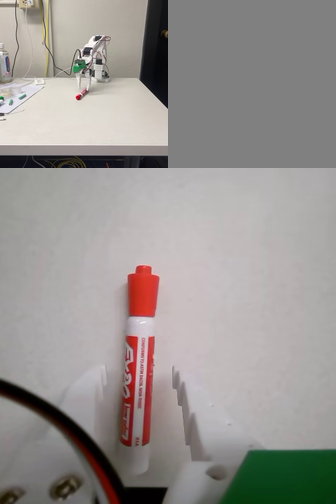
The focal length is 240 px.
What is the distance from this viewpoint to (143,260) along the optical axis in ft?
0.53

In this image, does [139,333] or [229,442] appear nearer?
[229,442]

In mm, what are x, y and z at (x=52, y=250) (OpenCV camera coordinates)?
(-75, -56, 156)

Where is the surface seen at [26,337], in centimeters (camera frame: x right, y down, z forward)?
(-9.4, 0.1, 15.9)

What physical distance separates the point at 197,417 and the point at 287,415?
0.11 metres

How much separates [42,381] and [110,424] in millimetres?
55

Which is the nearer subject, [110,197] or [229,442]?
[229,442]

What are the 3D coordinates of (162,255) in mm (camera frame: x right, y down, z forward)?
(-4, -53, 161)

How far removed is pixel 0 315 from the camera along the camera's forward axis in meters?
0.16

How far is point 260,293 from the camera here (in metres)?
0.17

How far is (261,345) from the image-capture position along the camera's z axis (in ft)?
0.56

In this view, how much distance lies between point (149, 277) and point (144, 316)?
0.02 meters

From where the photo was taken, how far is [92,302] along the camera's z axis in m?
0.16

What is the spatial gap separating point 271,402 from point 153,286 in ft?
0.38

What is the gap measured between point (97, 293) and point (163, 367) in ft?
0.22

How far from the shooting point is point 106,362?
0.537ft

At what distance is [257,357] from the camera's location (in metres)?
0.17

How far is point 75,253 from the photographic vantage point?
0.16 metres

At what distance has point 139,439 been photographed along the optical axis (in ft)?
0.50

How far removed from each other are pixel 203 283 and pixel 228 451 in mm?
112

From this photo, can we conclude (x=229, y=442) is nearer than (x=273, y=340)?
Yes
